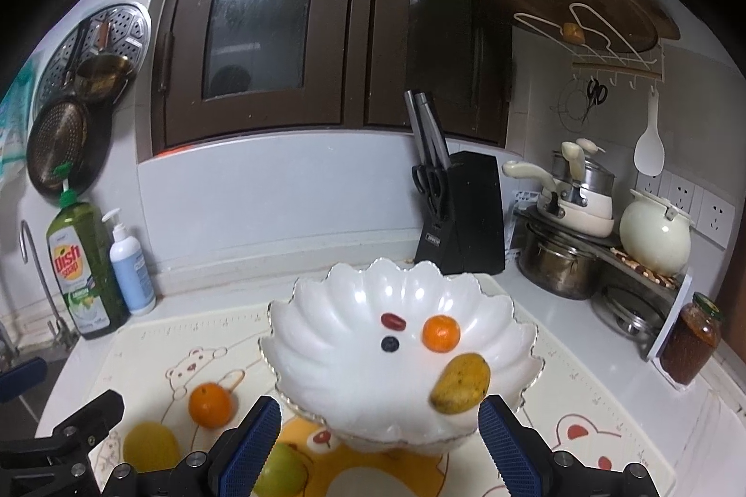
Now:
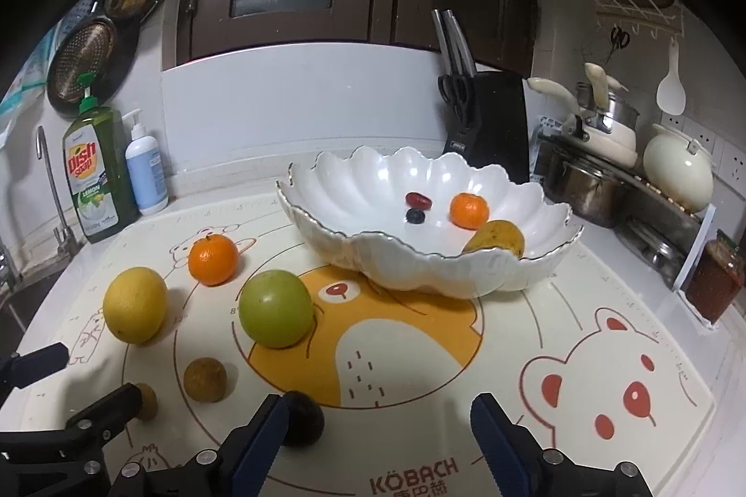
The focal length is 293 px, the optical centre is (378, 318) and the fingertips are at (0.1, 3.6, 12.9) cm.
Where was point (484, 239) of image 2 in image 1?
[451, 384]
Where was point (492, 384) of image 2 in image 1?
out of view
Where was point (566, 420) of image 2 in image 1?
out of view
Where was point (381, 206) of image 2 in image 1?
[358, 329]
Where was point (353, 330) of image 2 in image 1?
[338, 479]
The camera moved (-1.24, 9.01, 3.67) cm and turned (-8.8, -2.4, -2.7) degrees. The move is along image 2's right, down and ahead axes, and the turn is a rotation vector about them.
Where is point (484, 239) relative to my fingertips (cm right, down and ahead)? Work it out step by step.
Match in image 1: (451, 384)
Lens distortion: too large to triangulate
Estimated depth ≈ 22.7 cm
Right of the camera ≈ 8.9 cm
Down from the camera ≈ -6.6 cm
From the fingertips = (right, down, depth) − fingertips = (8.9, -6.6, 22.7) − (0.1, 3.6, 12.9) = (8.8, -10.2, 9.8) cm
Is that point where the fingertips would close? no
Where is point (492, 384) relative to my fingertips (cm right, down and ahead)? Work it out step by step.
Match in image 1: out of view, so can't triangulate
Estimated depth ≈ 17.1 cm
Right of the camera ≈ 7.1 cm
Down from the camera ≈ 4.1 cm
From the fingertips = (right, down, depth) − fingertips = (7.1, 4.1, 17.1) − (0.1, 3.6, 12.9) = (7.0, 0.5, 4.2) cm
Is that point where the fingertips would close? no
